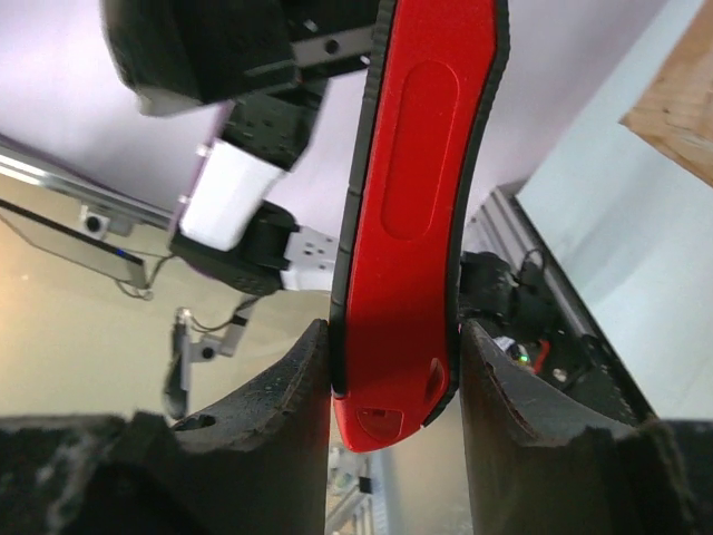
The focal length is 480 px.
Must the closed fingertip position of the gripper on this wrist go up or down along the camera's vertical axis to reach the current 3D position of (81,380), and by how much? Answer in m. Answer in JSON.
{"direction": "down", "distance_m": 0.250}

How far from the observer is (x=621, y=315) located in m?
0.497

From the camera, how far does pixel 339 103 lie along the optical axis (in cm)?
72.8

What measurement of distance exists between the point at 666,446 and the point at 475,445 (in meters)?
0.074

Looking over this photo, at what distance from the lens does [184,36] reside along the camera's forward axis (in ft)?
0.608

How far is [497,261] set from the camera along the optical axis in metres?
0.552

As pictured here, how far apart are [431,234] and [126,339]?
3.760 feet

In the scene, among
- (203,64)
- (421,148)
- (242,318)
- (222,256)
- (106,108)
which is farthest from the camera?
(242,318)

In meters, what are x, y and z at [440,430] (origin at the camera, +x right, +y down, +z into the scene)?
(0.131, 0.253, 0.732)

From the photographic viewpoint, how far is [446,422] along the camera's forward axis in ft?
2.382

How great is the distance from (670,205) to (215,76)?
0.490 m

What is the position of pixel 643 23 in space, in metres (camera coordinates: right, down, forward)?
(0.397, -0.337, 0.623)

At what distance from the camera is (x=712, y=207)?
0.438 meters

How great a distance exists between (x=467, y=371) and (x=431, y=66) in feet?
0.242

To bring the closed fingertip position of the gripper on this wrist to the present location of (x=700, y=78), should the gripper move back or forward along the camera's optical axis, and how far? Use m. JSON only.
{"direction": "forward", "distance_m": 0.103}

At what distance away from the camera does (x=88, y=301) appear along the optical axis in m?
1.061

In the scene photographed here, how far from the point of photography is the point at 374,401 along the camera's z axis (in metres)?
0.133

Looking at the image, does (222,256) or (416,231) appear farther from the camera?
(222,256)

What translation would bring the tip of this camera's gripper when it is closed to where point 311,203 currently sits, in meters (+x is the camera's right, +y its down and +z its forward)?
(-0.088, -0.128, 0.685)

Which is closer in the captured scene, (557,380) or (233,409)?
(233,409)

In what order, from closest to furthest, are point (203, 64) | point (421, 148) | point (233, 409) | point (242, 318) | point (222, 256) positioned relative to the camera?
1. point (233, 409)
2. point (421, 148)
3. point (203, 64)
4. point (222, 256)
5. point (242, 318)

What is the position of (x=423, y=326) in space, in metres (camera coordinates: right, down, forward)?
(0.019, 0.016, 0.130)

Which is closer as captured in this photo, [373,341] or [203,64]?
[373,341]

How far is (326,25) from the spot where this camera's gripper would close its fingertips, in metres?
0.137

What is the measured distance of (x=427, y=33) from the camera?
11.3cm

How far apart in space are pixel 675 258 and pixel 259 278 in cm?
43.4

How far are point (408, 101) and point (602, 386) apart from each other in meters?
0.474
